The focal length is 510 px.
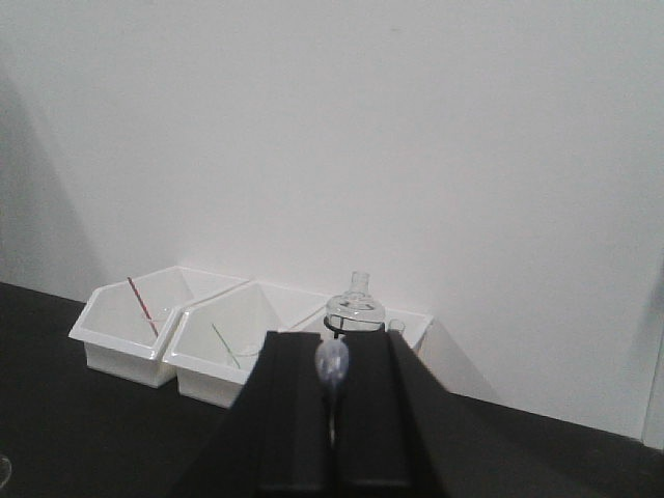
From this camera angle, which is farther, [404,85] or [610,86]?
[404,85]

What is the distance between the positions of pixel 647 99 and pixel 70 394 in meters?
0.830

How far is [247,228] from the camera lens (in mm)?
872

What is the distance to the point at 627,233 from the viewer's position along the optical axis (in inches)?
26.00

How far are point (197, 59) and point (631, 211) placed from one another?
27.46 inches

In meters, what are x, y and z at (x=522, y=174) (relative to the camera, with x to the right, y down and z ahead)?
(0.262, -0.080, 0.699)

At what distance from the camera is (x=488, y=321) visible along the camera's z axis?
738mm

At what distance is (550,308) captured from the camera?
705 millimetres

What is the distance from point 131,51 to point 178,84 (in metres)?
0.118

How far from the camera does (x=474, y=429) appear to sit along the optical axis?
0.080 metres

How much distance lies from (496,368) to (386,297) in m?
0.189

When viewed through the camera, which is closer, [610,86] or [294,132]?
[610,86]

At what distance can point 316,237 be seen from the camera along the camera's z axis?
0.825 m

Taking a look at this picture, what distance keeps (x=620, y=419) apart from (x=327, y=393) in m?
0.740

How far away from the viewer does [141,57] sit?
907 mm

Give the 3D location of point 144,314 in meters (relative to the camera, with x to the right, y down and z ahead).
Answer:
(-0.301, 0.132, 0.826)

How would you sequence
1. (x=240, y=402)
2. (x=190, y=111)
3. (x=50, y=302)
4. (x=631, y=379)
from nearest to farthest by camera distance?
(x=240, y=402), (x=631, y=379), (x=190, y=111), (x=50, y=302)

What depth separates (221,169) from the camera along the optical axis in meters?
0.876

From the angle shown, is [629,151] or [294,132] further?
[294,132]

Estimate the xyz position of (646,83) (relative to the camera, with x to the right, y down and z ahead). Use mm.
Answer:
(390, -185, 632)

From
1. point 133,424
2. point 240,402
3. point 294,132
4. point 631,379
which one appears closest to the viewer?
point 240,402

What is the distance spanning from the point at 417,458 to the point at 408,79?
72.0 cm

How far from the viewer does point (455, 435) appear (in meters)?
0.078
